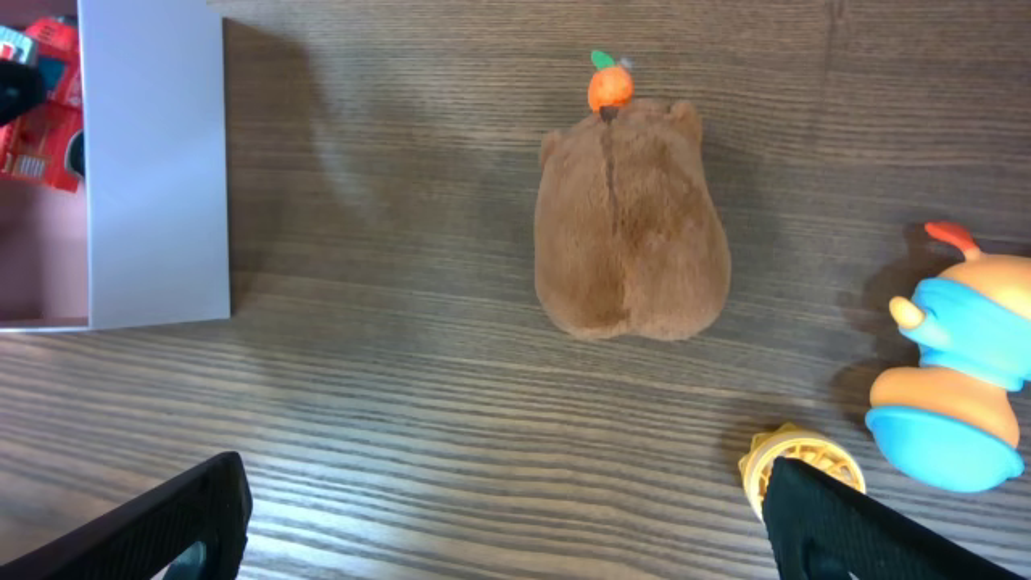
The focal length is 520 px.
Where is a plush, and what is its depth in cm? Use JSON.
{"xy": [632, 250], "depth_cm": 19.6}
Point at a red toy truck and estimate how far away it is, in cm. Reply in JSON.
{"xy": [41, 139], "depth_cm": 31.4}
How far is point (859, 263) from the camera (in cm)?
26.0
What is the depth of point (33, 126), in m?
0.31
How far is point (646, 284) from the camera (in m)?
0.20
